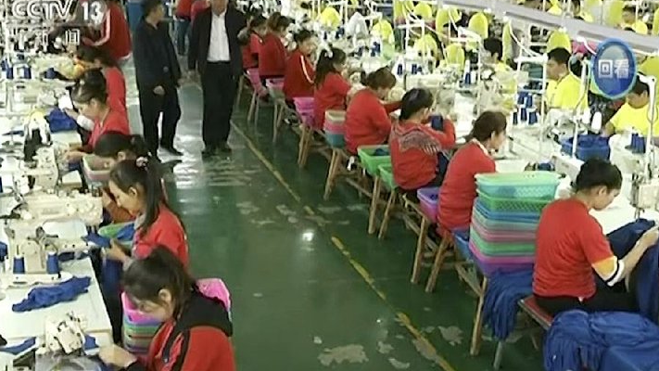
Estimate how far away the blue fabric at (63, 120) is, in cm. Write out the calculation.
Endpoints: (45, 120), (75, 120)
Physical span ≈ 20.7 cm
Apparent span = 75 - 45 = 30 px
Focal length ≈ 950 px
Distance from the camera = focal length * physical span / apparent span = 950 * 20.7 / 30 = 655.5 cm
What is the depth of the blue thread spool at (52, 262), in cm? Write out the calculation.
Endpoints: (52, 252), (52, 274)
Physical span ≈ 9.0 cm
Apparent span = 274 - 252 = 22 px
Distance from the camera = focal length * physical span / apparent span = 950 * 9.0 / 22 = 388.6 cm
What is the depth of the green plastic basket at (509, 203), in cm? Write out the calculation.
Endpoints: (475, 199), (548, 203)
Physical span ≈ 36.4 cm
Apparent span = sqrt((548 - 475)^2 + (203 - 199)^2) = 73 px
Distance from the camera = focal length * physical span / apparent span = 950 * 36.4 / 73 = 473.7 cm
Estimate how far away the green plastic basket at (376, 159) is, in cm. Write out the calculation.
Endpoints: (358, 160), (390, 160)
Physical span ≈ 22.3 cm
Apparent span = 390 - 358 = 32 px
Distance from the camera = focal length * physical span / apparent span = 950 * 22.3 / 32 = 662.0 cm
